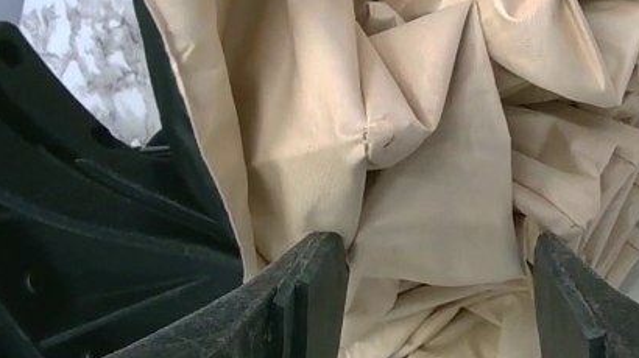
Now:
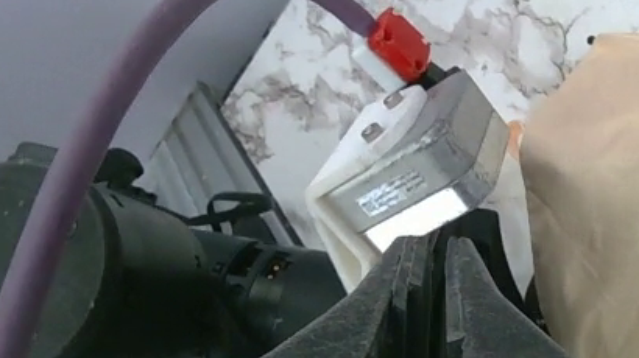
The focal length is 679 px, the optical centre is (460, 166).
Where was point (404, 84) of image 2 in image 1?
moved
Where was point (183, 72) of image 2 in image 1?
out of view
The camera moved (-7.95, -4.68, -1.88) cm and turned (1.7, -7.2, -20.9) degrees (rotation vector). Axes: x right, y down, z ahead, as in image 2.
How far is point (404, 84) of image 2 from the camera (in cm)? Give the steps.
Match in image 1: it moved, so can't triangulate
Depth by eye ≈ 20.0 cm
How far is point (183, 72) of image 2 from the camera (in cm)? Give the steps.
Match in image 1: out of view, so can't triangulate
Depth by eye ≈ 64.2 cm
